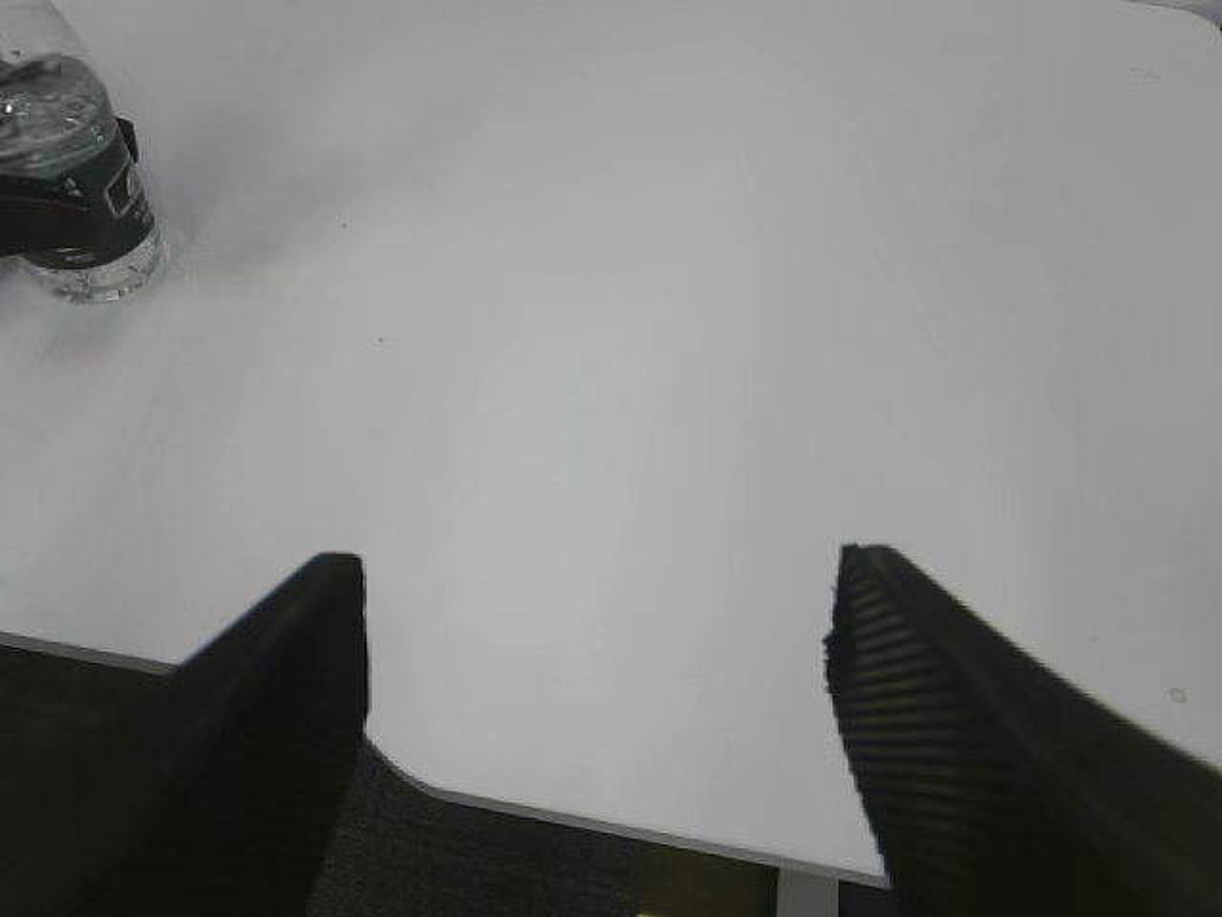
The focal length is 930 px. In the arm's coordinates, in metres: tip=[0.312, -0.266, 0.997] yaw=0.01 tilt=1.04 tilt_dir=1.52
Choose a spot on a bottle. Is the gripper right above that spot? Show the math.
Bottle: pixel (77, 180)
Where the gripper would land: (521, 905)
Offset right in the picture: about -0.196 m
Offset up in the picture: about 0.263 m
Picture right, in the arm's axes = (cos(yaw), sin(yaw)) = (cos(0.01), sin(0.01)) = (1.000, 0.010)
Picture up, in the arm's axes = (-sin(yaw), cos(yaw)) = (-0.010, 1.000)
Move = offset right * picture right + offset up * picture up = -0.196 * (1.000, 0.010) + 0.263 * (-0.010, 1.000) = (-0.199, 0.261) m
New position = tip + move = (0.312, -0.266) + (-0.199, 0.261) = (0.113, -0.005) m
Length of the move = sqrt((-0.199)^2 + 0.261^2) = 0.328 m
Lined up (within 0.02 m)? 0.328 >= 0.02, so no
